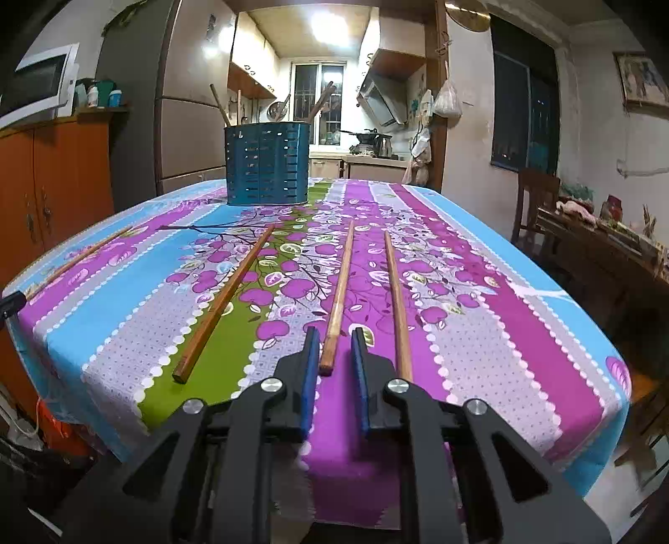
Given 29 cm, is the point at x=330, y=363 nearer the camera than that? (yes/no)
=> Yes
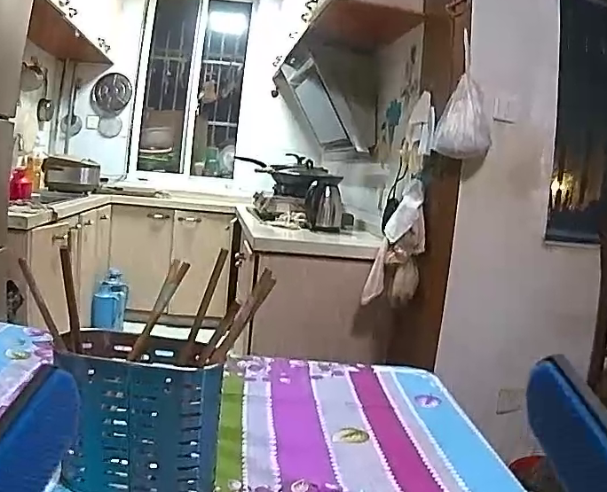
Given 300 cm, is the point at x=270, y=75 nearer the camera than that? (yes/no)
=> No
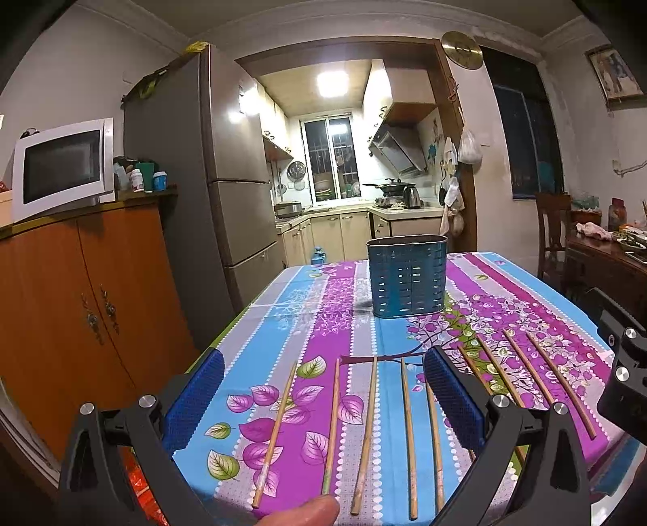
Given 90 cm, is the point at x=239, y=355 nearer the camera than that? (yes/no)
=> Yes
